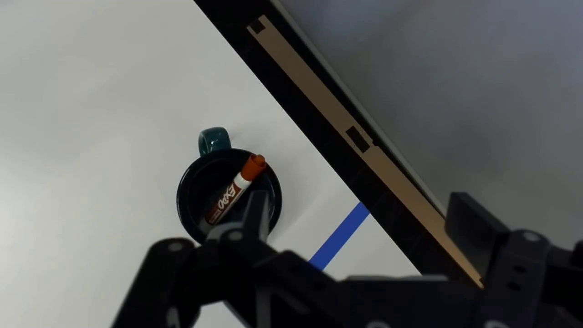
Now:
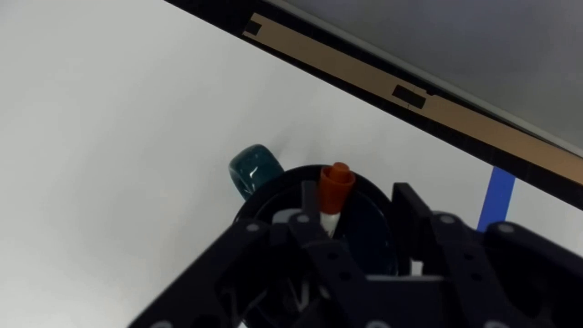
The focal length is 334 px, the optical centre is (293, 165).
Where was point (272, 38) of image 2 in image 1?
[269, 44]
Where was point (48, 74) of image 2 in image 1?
[105, 25]
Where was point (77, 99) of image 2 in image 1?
[118, 49]
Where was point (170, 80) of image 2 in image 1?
[182, 63]
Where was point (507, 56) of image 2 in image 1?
[436, 140]
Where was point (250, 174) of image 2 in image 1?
[212, 142]
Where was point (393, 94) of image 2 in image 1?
[347, 131]
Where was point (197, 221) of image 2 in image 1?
[165, 157]
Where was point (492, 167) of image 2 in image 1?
[357, 202]
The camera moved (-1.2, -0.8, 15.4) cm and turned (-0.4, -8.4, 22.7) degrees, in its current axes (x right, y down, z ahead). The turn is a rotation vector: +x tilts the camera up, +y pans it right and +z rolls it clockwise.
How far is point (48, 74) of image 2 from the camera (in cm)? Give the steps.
In image 1: (105, 25)
Lens distortion: small
With the camera's turn undone = (105, 25) rotated by (0.4, 8.4, -22.7) degrees = (128, 101)
Disparity in x = 128 - 48 = 80 px
Pixels from centre = 128 - 293 = -165 px
Depth = (focal length * move right - pixels from centre * move ahead) / disparity = (334 * (-1.2) - (-165) * 15.4) / 80 = (-400.8 - (-2541)) / 80 = 2140.2 / 80 = 26.8 cm
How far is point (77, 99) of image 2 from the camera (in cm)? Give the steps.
In image 1: (118, 49)
Lens distortion: small
With the camera's turn undone = (118, 49) rotated by (0.4, 8.4, -22.7) degrees = (146, 117)
Disparity in x = 146 - 77 = 69 px
Pixels from centre = 146 - 293 = -147 px
Depth = (focal length * move right - pixels from centre * move ahead) / disparity = (334 * (-1.2) - (-147) * 15.4) / 69 = (-400.8 - (-2263.8)) / 69 = 1863 / 69 = 27.0 cm
